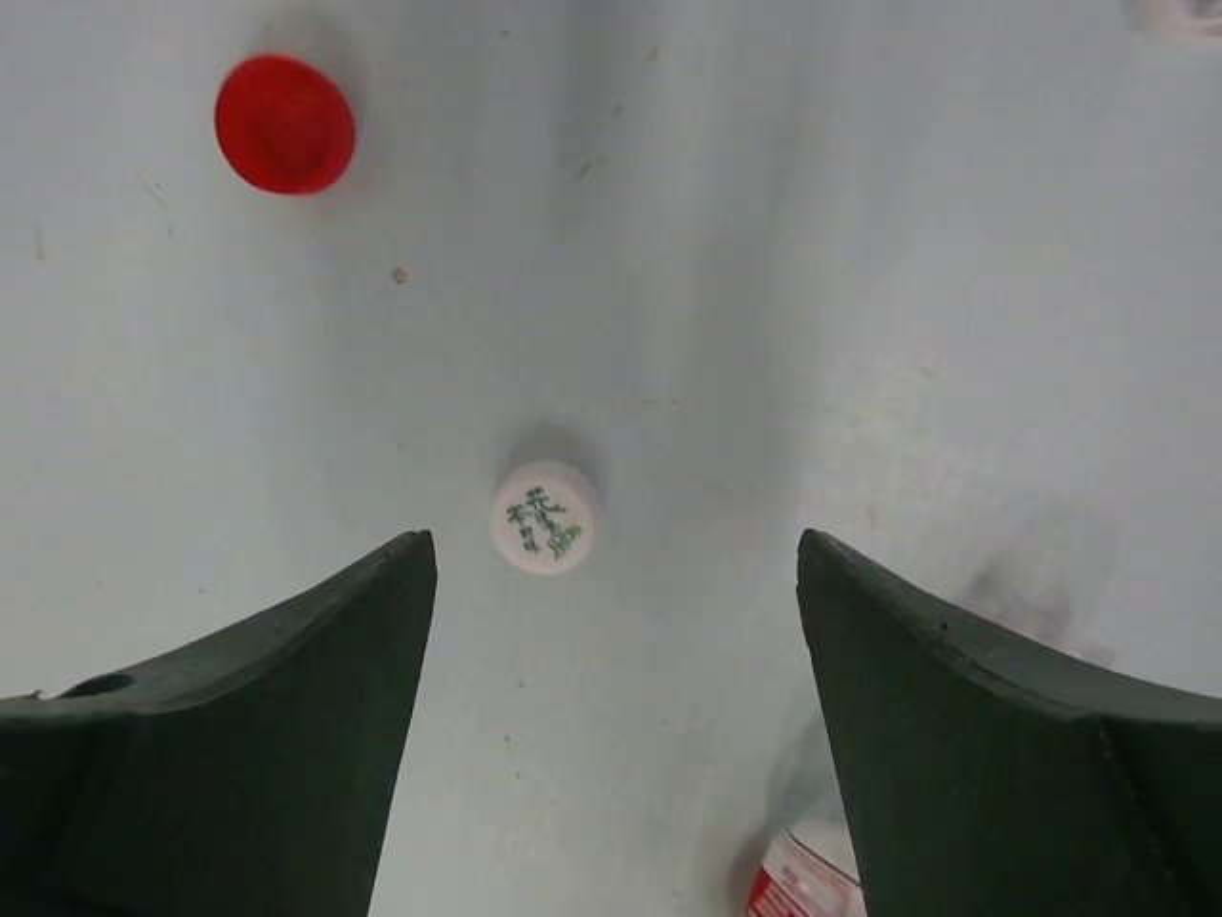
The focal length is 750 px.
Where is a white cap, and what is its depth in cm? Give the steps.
Position in the image: (545, 511)
Edges: (531, 572), (558, 463)
Apparent span = sqrt((558 - 531)^2 + (572 - 463)^2) = 112 px
Actual span: about 3.3 cm
Depth = focal length * actual span / apparent span = 750 * 3.3 / 112 = 22.1 cm
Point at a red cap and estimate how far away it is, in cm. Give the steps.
Position in the image: (287, 128)
Edges: (216, 124), (354, 124)
Apparent span = 354 - 216 = 138 px
Actual span: about 3.4 cm
Depth = focal length * actual span / apparent span = 750 * 3.4 / 138 = 18.5 cm
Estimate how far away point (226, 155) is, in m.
0.19
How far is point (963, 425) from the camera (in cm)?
19.8
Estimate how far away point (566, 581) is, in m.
0.22
